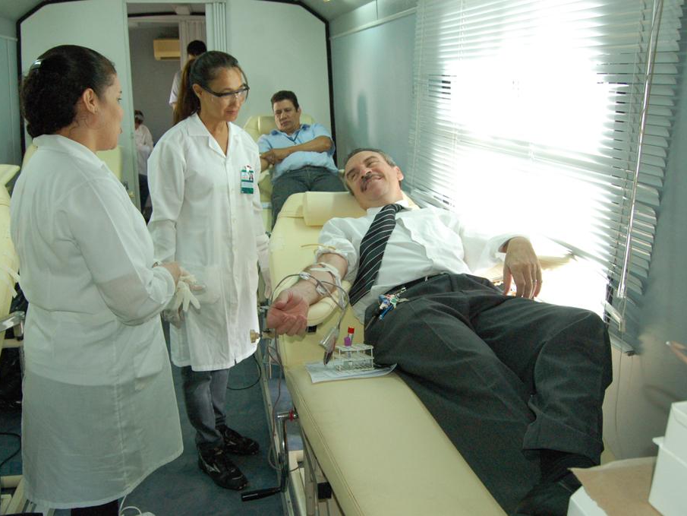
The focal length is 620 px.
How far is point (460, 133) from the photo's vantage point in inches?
111

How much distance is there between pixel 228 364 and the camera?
7.37 feet

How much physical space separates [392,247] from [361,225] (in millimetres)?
232

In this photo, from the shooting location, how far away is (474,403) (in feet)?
4.69

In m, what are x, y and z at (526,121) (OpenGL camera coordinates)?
(0.65, 0.48, -2.21)

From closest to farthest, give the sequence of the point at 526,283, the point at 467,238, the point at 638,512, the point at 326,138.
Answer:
the point at 638,512 < the point at 526,283 < the point at 467,238 < the point at 326,138

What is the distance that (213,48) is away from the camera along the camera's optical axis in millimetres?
5073

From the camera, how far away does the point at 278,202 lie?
3.84m

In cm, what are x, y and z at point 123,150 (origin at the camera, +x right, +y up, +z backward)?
(-178, 87, -499)

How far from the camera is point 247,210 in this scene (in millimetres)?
2263

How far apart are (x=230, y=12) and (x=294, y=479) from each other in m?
4.05

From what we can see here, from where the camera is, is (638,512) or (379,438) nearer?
(638,512)

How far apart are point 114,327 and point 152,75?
24.4 feet

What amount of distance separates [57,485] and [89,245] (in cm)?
65

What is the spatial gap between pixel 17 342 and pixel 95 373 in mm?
1053

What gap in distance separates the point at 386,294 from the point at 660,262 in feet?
2.68

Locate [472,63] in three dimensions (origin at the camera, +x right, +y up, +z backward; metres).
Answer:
(0.55, 0.83, -2.66)

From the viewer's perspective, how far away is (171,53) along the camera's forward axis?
797cm

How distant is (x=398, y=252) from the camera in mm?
2135

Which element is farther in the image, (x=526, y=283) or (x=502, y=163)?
(x=502, y=163)

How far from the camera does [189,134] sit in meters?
2.12

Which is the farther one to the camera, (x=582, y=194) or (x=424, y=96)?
(x=424, y=96)

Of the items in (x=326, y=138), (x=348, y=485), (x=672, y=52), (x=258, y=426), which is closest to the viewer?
(x=348, y=485)
